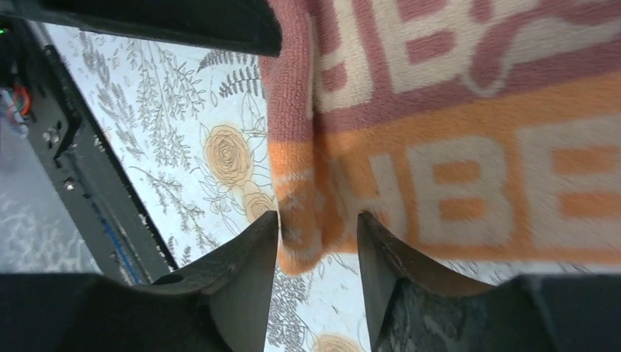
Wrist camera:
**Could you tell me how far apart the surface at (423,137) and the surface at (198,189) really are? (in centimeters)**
16.4 cm

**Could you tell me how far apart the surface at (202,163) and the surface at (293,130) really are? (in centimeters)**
11.0 cm

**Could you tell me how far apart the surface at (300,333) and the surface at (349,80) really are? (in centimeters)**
16.7 cm

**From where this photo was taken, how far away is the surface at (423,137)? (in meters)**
Maybe 0.127 m.

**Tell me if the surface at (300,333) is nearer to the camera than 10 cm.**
no

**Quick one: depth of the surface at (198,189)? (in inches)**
It's 9.2 in away.

